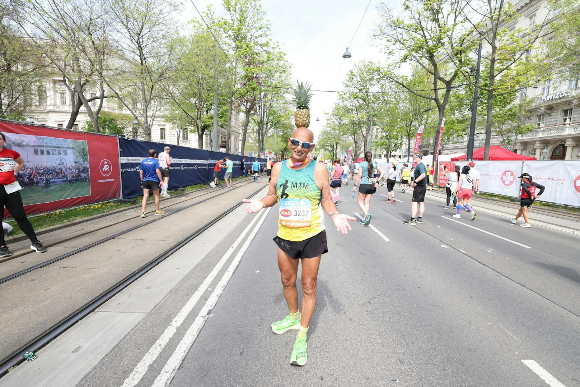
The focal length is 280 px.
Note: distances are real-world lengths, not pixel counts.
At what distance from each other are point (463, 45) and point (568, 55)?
5491 mm

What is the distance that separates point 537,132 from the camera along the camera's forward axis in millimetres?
30328

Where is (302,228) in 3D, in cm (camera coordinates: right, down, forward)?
(10, 30, 239)

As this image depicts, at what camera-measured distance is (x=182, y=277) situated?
399cm

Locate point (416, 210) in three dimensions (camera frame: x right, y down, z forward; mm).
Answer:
(3617, 473, 8000)

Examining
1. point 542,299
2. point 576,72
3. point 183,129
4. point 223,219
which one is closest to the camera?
point 542,299

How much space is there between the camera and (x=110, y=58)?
14805mm

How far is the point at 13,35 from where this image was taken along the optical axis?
40.0ft

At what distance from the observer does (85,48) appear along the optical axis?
539 inches

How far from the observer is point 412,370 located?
7.34 ft

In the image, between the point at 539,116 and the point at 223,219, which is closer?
the point at 223,219

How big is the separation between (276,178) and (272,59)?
28.6 m

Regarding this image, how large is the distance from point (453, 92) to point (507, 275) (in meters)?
33.3

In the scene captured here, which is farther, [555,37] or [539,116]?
[539,116]

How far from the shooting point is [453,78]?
66.4 ft

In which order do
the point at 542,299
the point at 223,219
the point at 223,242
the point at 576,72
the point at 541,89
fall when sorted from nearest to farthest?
1. the point at 542,299
2. the point at 223,242
3. the point at 223,219
4. the point at 576,72
5. the point at 541,89

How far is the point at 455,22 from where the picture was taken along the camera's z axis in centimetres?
1850

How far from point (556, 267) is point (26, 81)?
883 inches

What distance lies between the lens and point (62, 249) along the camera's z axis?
505 cm

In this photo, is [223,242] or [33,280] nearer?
[33,280]

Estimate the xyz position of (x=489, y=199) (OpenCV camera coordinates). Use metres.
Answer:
(10.92, 0.31, 15.25)

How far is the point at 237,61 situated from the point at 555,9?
22177 millimetres

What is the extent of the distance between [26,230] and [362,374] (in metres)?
5.74
